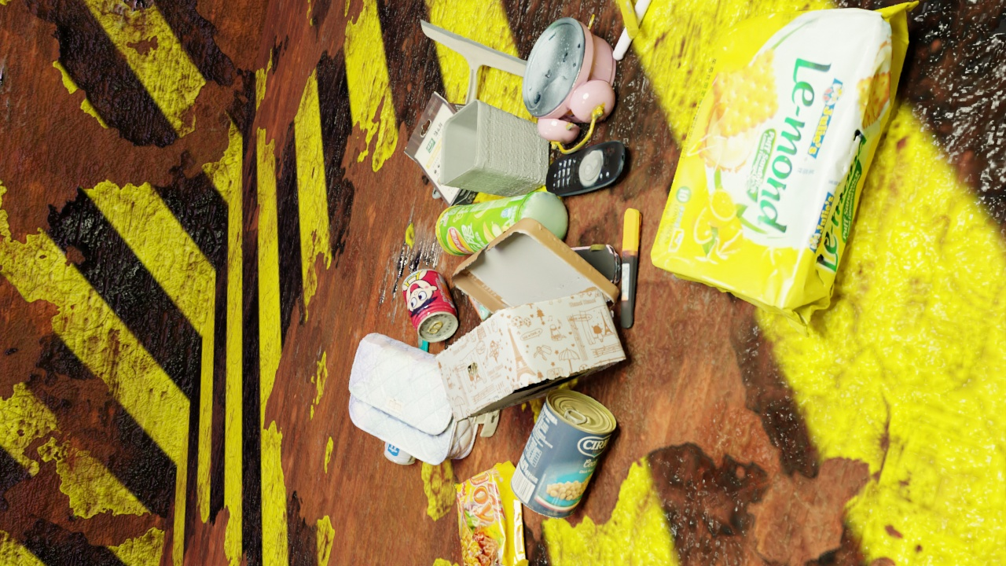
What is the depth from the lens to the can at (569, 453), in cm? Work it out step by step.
Edges: (589, 396), (533, 511)
Actual size across the view ~ 13.1 cm
Apparent size = sqrt((589 - 533)**2 + (511 - 396)**2) = 128 px
Focal length ~ 720 px
Depth = focal length * actual size / apparent size = 720 * 13.1 / 128 = 73.7 cm
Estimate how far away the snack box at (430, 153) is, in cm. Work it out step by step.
Edges: (433, 91), (459, 204)
Actual size across the view ~ 16.7 cm
Apparent size = sqrt((459 - 433)**2 + (204 - 91)**2) = 116 px
Depth = focal length * actual size / apparent size = 720 * 16.7 / 116 = 103.7 cm
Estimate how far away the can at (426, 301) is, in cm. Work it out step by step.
Edges: (417, 270), (443, 340)
Actual size across the view ~ 11.0 cm
Apparent size = sqrt((443 - 417)**2 + (340 - 270)**2) = 75 px
Depth = focal length * actual size / apparent size = 720 * 11.0 / 75 = 105.6 cm
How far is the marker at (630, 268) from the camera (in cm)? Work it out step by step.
Edges: (633, 208), (625, 328)
Actual size across the view ~ 12.4 cm
Apparent size = sqrt((633 - 625)**2 + (328 - 208)**2) = 120 px
Depth = focal length * actual size / apparent size = 720 * 12.4 / 120 = 74.4 cm
